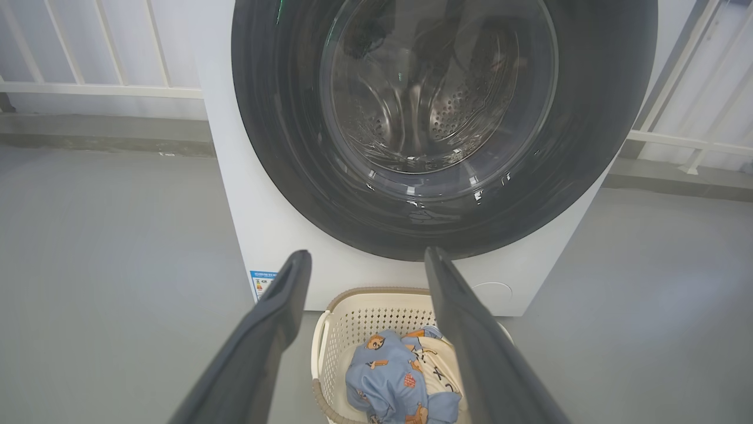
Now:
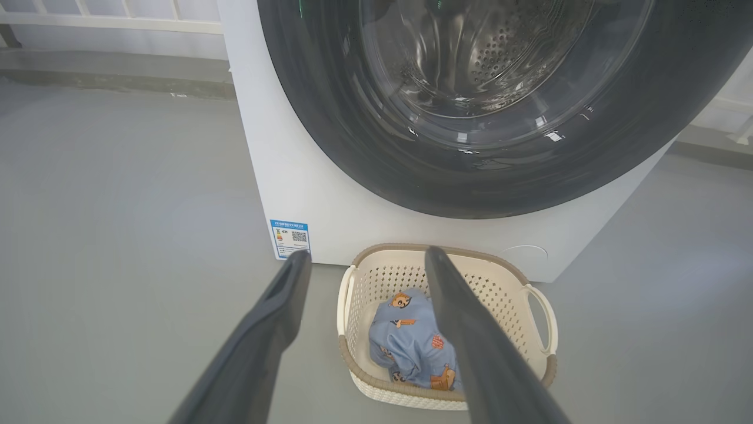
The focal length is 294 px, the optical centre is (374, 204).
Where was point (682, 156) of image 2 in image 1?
[640, 189]
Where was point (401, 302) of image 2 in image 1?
[376, 344]
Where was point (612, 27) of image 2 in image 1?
[528, 96]
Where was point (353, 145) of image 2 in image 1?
[322, 200]
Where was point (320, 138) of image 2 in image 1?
[292, 196]
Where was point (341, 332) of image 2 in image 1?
[315, 376]
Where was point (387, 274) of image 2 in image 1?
[362, 317]
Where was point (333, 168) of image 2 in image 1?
[307, 220]
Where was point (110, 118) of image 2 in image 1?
[98, 177]
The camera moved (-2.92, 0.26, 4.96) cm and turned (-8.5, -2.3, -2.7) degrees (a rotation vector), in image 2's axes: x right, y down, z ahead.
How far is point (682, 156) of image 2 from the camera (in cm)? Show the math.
In image 1: (640, 189)
Lens distortion: too large to triangulate
Depth ≈ 116.6 cm
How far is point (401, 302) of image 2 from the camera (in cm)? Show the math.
In image 1: (376, 344)
Lens distortion: small
With the camera's turn undone = (376, 344) rotated by (8.5, 2.3, 2.7) degrees = (382, 294)
Shift in x = 382 - 401 = -19 px
Pixels from centre = 382 - 374 = 8 px
Depth = (focal length · move right - pixels from centre · move ahead) / shift = (294 · (-2.92) - 8 · 4.96) / (-19) = (-858.48 - 39.68) / (-19) = -898.16 / (-19) = 47.3 cm
